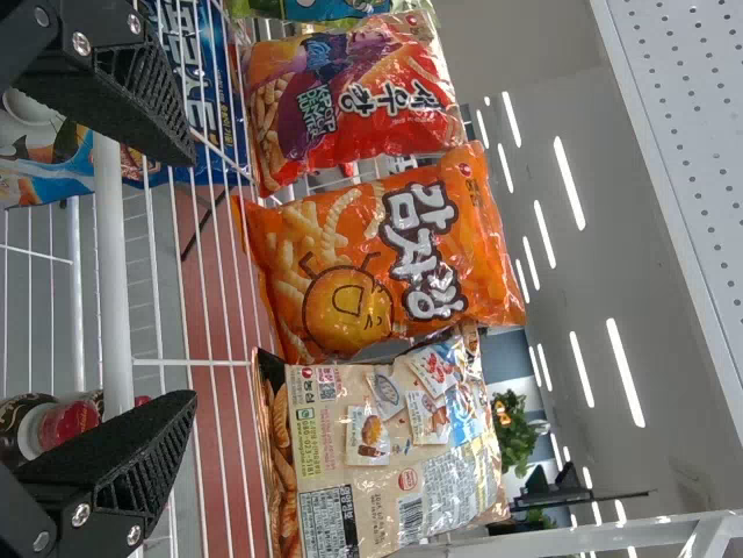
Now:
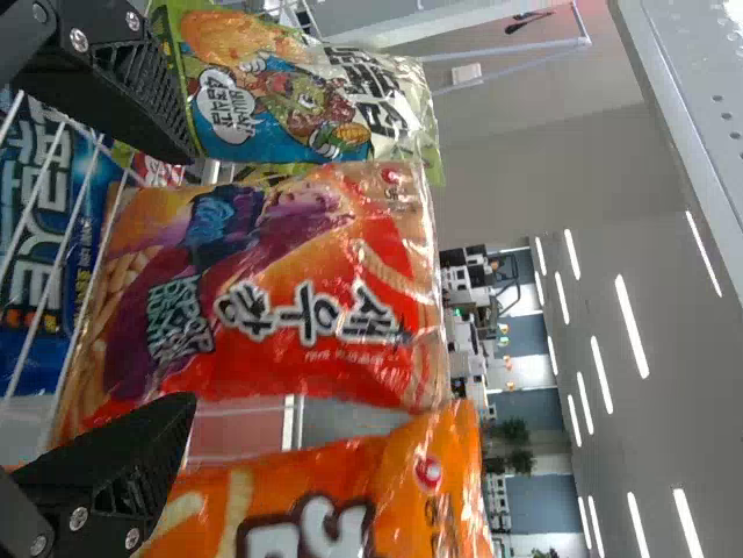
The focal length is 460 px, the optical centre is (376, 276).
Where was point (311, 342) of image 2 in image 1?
[395, 114]
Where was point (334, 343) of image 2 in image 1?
[407, 112]
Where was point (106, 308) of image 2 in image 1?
[269, 113]
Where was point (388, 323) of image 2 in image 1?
[433, 100]
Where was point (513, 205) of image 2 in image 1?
[457, 73]
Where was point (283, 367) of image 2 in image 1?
[378, 133]
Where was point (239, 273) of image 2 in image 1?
[350, 80]
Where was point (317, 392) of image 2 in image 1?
[396, 147]
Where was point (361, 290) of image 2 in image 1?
[416, 83]
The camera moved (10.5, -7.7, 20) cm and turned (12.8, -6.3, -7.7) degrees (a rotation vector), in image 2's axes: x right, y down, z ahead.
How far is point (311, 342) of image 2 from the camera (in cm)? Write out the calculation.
In image 1: (395, 114)
Lens distortion: small
Corrected for the turn = (395, 114) rotated by (-12.8, 6.3, 7.7) degrees = (458, 228)
Disparity in x = 458 − 311 = 147 px
Pixels from centre = 458 − 376 = 82 px
Depth = (focal length × move right − pixels from centre × move ahead) ÷ disparity = (460 × 10.5 − 82 × 20) ÷ 147 = (4830 − 1640) ÷ 147 = 3190 ÷ 147 = 21.7 cm
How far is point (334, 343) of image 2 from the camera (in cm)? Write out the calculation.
In image 1: (407, 112)
Lens distortion: small
Corrected for the turn = (407, 112) rotated by (-12.8, 6.3, 7.7) degrees = (470, 228)
Disparity in x = 470 − 334 = 136 px
Pixels from centre = 470 − 376 = 94 px
Depth = (focal length × move right − pixels from centre × move ahead) ÷ disparity = (460 × 10.5 − 94 × 20) ÷ 136 = (4830 − 1880) ÷ 136 = 2950 ÷ 136 = 21.7 cm
